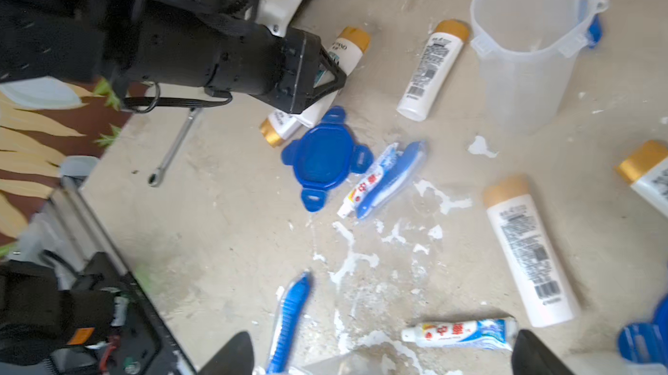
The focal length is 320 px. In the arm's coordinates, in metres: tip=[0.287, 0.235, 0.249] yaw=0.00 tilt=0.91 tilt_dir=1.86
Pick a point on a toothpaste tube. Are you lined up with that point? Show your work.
Toothpaste tube: pixel (459, 332)
Spot straight below the gripper: (467, 324)
Error right in the image ≈ -0.007 m
Error up in the image ≈ -0.007 m
Image right, in the arm's axes = (cos(yaw), sin(yaw)) = (cos(0.00), sin(0.00)) = (1.000, 0.000)
Image up, in the arm's axes = (-sin(yaw), cos(yaw)) = (0.000, 1.000)
Move = error right × image right + error up × image up = -0.007 × (1.000, 0.000) + (-0.007) × (0.000, 1.000) = (-0.007, -0.007) m
Target = tip + move = (0.287, 0.235) + (-0.007, -0.007) = (0.280, 0.228) m
Length of the move = √((-0.007)² + (-0.007)²) = 0.010 m
Lined up (within 0.02 m)? 0.010 < 0.02, so yes
